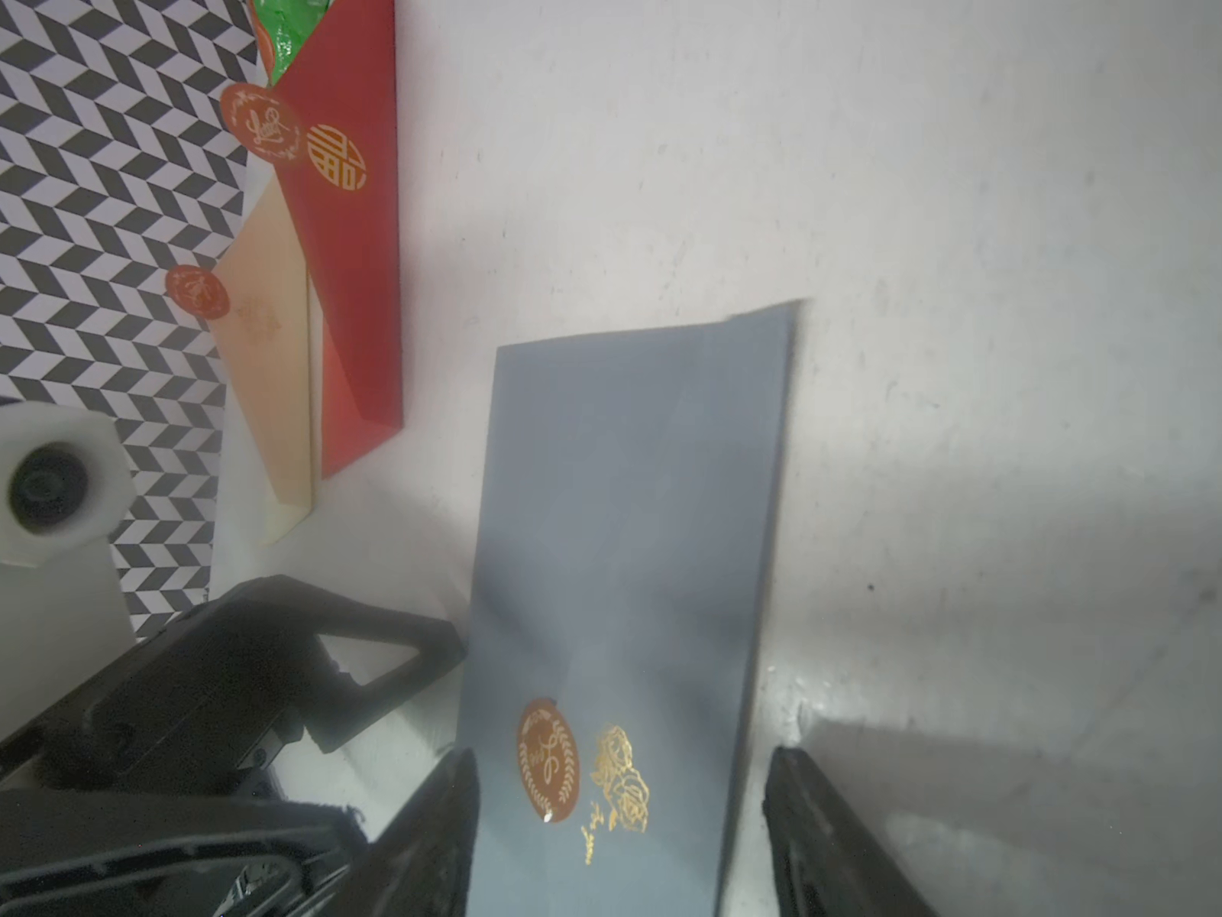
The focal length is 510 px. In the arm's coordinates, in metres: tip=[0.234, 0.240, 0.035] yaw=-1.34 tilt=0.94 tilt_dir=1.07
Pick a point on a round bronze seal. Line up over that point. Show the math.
Round bronze seal: pixel (544, 737)
Where the gripper would land: (679, 735)
Offset right in the picture ≈ -0.046 m
Offset up in the picture ≈ -0.013 m
Picture right, in the arm's axes = (cos(yaw), sin(yaw)) = (cos(-1.34), sin(-1.34)) = (0.229, -0.973)
Picture up, in the arm's axes = (-sin(yaw), cos(yaw)) = (0.973, 0.229)
Move = offset right × picture right + offset up × picture up = -0.046 × (0.229, -0.973) + (-0.013) × (0.973, 0.229) = (-0.023, 0.042) m
New position = tip + move = (0.234, 0.240) + (-0.023, 0.042) = (0.211, 0.282) m
Distance to move = √((-0.023)² + 0.042²) = 0.048 m
Lined up before moving (within 0.02 m)? 0.048 ≥ 0.02, so no
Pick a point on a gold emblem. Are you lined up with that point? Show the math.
Gold emblem: pixel (615, 775)
Where the gripper would land: (679, 735)
Offset right in the picture ≈ -0.020 m
Offset up in the picture ≈ -0.014 m
Picture right, in the arm's axes = (cos(yaw), sin(yaw)) = (cos(-1.34), sin(-1.34)) = (0.229, -0.973)
Picture up, in the arm's axes = (-sin(yaw), cos(yaw)) = (0.973, 0.229)
Move = offset right × picture right + offset up × picture up = -0.020 × (0.229, -0.973) + (-0.014) × (0.973, 0.229) = (-0.018, 0.016) m
New position = tip + move = (0.234, 0.240) + (-0.018, 0.016) = (0.216, 0.256) m
Distance to move = √((-0.018)² + 0.016²) = 0.024 m
Lined up (within 0.02 m)? 0.024 ≥ 0.02, so no
